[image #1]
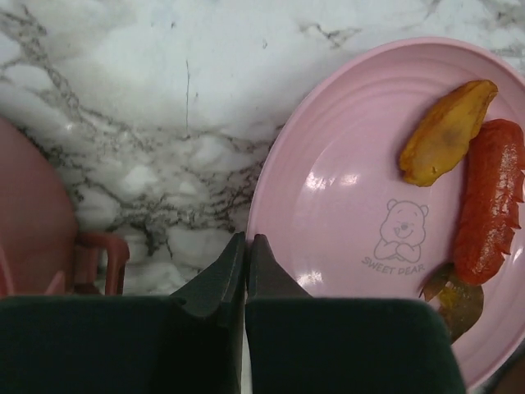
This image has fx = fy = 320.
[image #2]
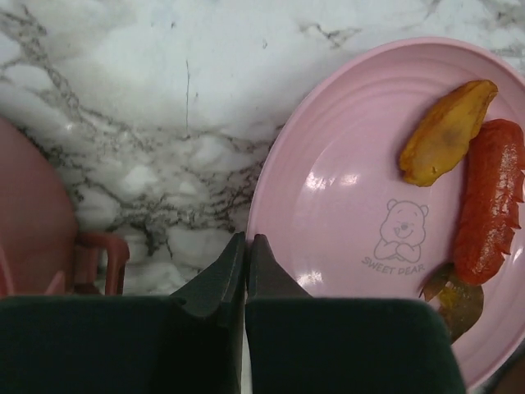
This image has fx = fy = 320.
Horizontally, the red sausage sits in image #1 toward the right.
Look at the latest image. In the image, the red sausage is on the right.
